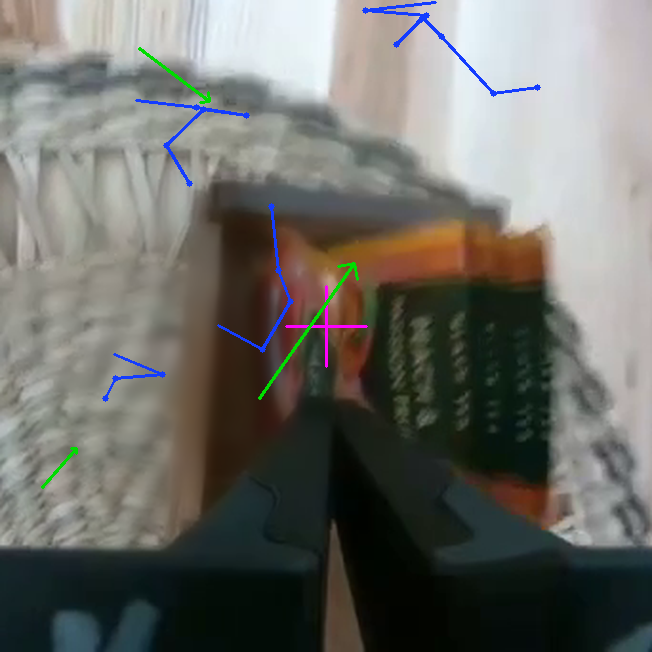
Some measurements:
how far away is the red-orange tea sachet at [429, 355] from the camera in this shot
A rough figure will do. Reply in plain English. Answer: Approximately 0.14 metres.
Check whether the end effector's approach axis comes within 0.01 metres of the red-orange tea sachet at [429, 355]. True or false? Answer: false
